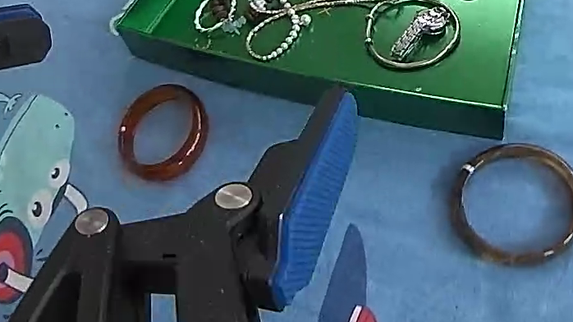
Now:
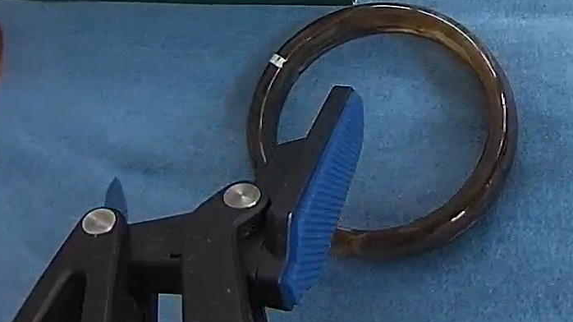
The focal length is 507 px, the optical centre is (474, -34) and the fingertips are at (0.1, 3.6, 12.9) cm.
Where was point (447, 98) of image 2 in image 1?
[551, 195]
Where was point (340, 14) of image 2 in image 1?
[500, 147]
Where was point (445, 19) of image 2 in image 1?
[557, 156]
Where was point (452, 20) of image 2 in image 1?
[561, 158]
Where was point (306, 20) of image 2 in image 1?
[478, 147]
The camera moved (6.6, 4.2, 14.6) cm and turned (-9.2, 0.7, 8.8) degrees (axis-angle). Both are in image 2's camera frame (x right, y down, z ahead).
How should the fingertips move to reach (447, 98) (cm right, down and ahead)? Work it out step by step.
In image 1: (551, 195)
Lens distortion: too large to triangulate
Estimated depth ≈ 13.9 cm
Right of the camera = (x − centre x) × depth ÷ focal length = (447 − 474) × 13.9 ÷ 507 = -0.7 cm
Down from the camera = (y − centre y) × depth ÷ focal length = (98 − (-34)) × 13.9 ÷ 507 = 3.6 cm
Offset = (right, down, depth) − fingertips = (-0.7, 3.6, 13.9) − (0.1, 3.6, 12.9) = (-0.8, 0.0, 1.0) cm
Between the fingers? maybe
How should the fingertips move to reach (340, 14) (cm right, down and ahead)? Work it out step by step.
In image 1: (500, 147)
Lens distortion: small
Corrected for the turn = (500, 147) rotated by (9.2, -0.7, -8.8) degrees = (513, 54)
Parallax in x = 513 − 340 = 173 px
Pixels from centre = 513 − 474 = 39 px
Depth = (focal length × move right − pixels from centre × move ahead) ÷ parallax = (507 × 6.6 − 39 × 14.6) ÷ 173 = (3346.2 − 569.4) ÷ 173 = 2776.8 ÷ 173 = 16.1 cm
Right of the camera ≈ -4.4 cm
Down from the camera ≈ 1.6 cm
Offset = (right, down, depth) − fingertips = (-4.4, 1.6, 16.1) − (0.1, 3.6, 12.9) = (-4.5, -2.0, 3.2) cm
Between the fingers? no
